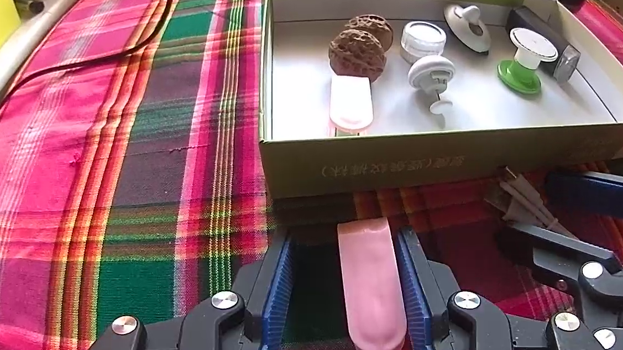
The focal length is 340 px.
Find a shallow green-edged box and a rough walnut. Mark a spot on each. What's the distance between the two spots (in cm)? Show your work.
Shallow green-edged box: at (589, 105), depth ≈ 19.5 cm
Rough walnut: at (356, 53), depth ≈ 16.7 cm
Offset across the image ≈ 17.0 cm
Depth offset = 19.5 - 16.7 = 2.8 cm
Distance = √(offset across the image² + depth offset²) = √(17.0² + 2.8²) = 17.2 cm
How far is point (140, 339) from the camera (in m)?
0.060
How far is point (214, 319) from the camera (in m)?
0.070
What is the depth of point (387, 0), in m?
0.222
